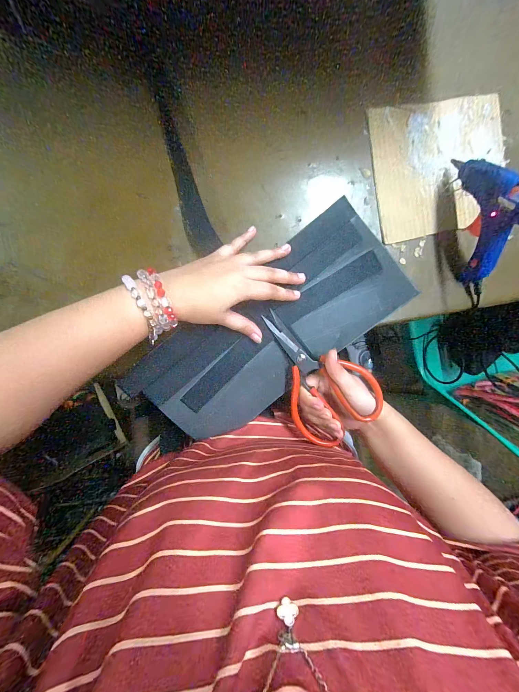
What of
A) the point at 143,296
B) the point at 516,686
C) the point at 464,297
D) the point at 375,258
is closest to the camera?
the point at 516,686

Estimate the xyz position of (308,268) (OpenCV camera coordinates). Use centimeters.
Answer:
(6.0, -9.4, 30.8)

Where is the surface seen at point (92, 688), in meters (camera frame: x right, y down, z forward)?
(-0.082, 0.168, 0.125)

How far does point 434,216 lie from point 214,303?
299mm

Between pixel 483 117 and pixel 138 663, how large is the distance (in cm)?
59.4

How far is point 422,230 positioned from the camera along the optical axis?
1.050ft

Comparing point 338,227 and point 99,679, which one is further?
point 338,227

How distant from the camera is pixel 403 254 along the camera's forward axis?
322 millimetres

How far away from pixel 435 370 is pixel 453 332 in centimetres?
10.7

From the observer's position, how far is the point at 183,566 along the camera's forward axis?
16.4 cm

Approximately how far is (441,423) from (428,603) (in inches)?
51.40

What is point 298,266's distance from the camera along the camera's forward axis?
0.31 metres

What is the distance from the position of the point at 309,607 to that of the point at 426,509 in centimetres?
23.3

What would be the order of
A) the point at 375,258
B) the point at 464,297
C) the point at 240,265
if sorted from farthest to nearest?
the point at 464,297 > the point at 375,258 > the point at 240,265

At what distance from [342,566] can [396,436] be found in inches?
7.90

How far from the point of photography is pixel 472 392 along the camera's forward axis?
627 millimetres

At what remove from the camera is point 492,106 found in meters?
0.31

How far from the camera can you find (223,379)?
1.013ft

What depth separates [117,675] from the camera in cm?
13.3

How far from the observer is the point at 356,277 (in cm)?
30.9

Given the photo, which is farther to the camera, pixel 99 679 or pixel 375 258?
pixel 375 258

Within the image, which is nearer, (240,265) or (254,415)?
(240,265)

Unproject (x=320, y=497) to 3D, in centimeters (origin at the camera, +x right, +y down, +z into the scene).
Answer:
(4.9, 12.3, 20.6)
